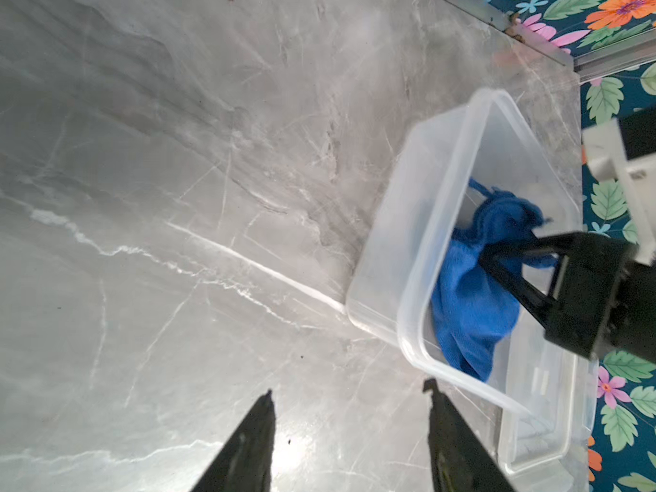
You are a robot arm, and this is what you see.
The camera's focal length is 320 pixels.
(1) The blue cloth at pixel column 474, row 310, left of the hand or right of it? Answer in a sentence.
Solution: To bring the tool in line with the blue cloth at pixel column 474, row 310, nudge it right.
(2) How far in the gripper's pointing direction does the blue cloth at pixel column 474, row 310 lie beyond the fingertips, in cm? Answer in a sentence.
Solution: Moving straight along its axis, the tool tip reaches the level of the blue cloth at pixel column 474, row 310 after 13 centimeters.
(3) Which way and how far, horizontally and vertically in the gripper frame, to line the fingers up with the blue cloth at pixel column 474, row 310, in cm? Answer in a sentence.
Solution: Aligning the claw with the blue cloth at pixel column 474, row 310 in the tool frame takes 9 centimeters right and 8 centimeters down.
